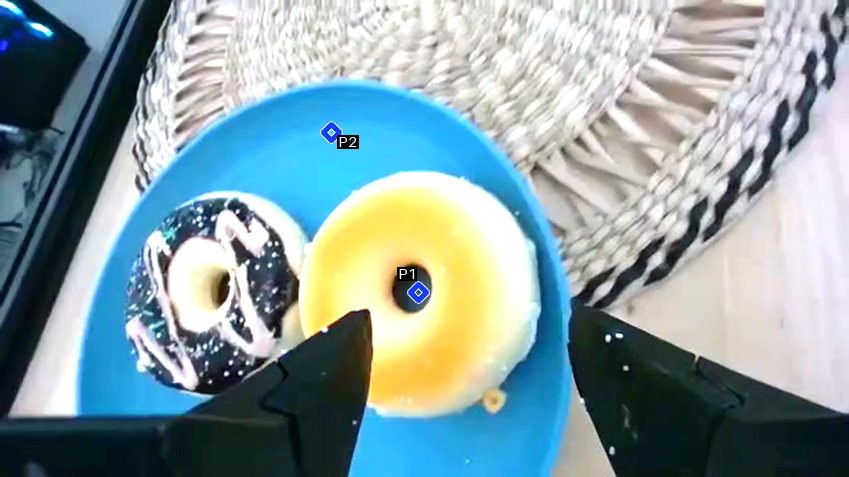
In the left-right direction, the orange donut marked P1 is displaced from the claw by 1.3 centimetres to the left.
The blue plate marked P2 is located 11.1 centimetres from the end effector's fingertips.
